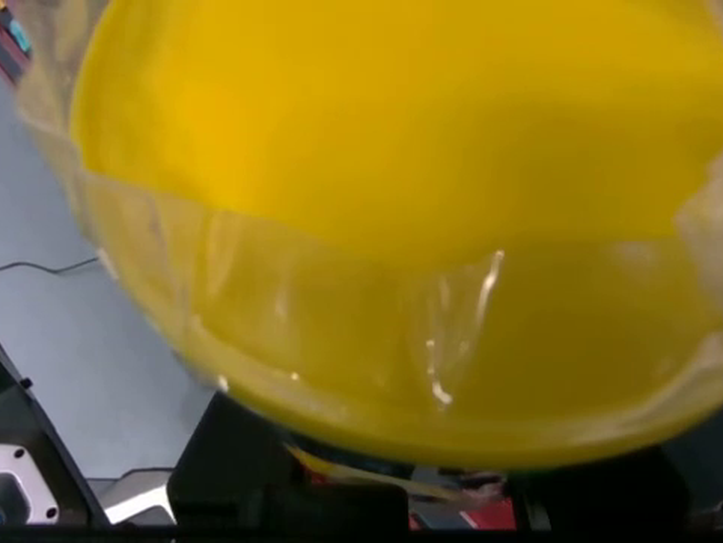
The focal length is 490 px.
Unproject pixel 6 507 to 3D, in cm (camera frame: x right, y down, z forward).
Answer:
(-28.5, 18.9, 39.7)

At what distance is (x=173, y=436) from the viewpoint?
123.9 cm

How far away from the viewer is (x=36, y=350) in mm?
1375

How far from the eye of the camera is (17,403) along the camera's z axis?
0.441 meters

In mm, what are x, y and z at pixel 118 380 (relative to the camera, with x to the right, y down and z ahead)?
(-651, 293, 1323)

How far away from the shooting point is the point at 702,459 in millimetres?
261

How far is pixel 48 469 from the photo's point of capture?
41.1 cm

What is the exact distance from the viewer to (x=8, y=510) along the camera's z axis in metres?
0.395

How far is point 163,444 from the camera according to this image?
1.235 meters

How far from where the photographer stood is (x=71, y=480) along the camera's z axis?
41.4cm

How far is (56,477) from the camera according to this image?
409mm
